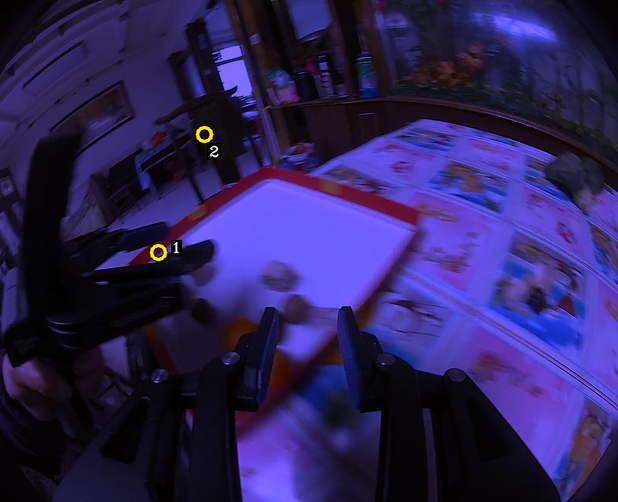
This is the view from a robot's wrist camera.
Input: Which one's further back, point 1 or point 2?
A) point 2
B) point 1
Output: A)
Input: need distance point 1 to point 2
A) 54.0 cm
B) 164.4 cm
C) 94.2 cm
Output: C)
